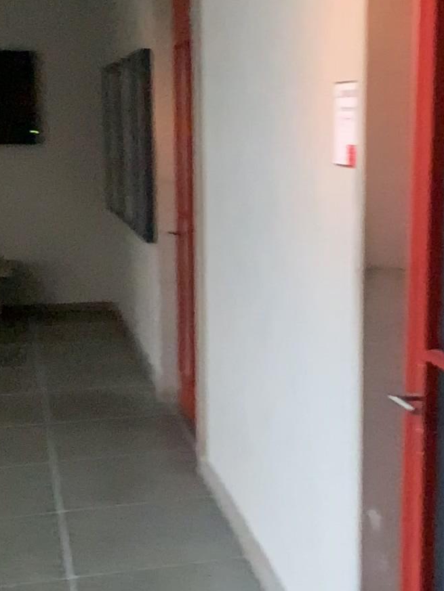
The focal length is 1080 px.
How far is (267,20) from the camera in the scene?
3.65m

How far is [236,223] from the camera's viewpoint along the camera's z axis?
14.0 feet

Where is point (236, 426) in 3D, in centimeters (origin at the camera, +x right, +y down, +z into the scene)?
(6, 53, 437)

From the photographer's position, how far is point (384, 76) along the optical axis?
2.55 metres

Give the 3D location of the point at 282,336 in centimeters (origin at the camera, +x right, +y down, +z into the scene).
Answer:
(20, 13, 357)

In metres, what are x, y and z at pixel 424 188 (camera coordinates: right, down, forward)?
(0.46, -0.24, 2.41)

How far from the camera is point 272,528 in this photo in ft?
12.3

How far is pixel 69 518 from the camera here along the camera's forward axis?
4.39 metres

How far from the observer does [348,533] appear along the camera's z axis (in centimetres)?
292

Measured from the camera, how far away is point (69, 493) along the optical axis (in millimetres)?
4682

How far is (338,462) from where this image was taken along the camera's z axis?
297cm

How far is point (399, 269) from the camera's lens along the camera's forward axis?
8.19 ft
